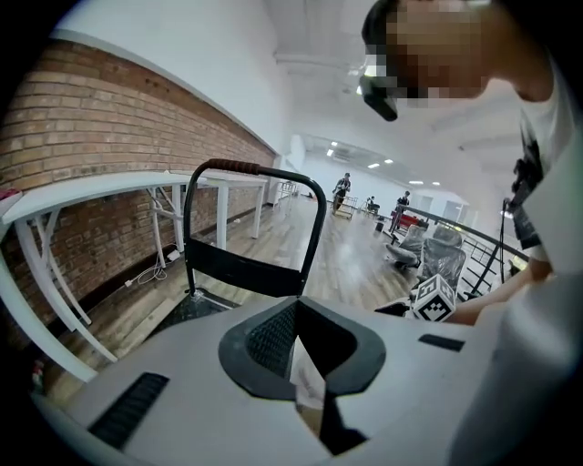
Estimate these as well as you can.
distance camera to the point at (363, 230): 334 centimetres
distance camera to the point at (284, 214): 316 centimetres
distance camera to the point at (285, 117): 250 centimetres
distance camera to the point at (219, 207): 86 centimetres
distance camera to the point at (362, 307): 97 centimetres
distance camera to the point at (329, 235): 246 centimetres
